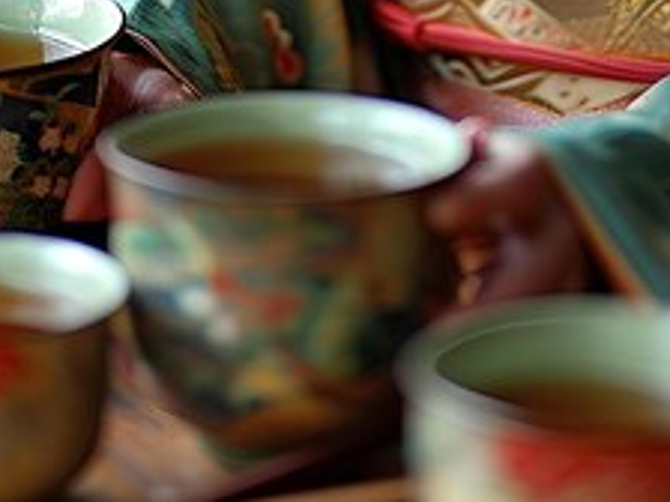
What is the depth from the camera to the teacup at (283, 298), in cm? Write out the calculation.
Edge pixels: (99, 158), (469, 158)
Physical span across the line of sight ≈ 9.7 cm
Span in pixels = 469 - 99 = 370 px
Focal length ≈ 4820 px
Distance = focal length * physical span / span in pixels = 4820 * 9.7 / 370 = 126.4 cm
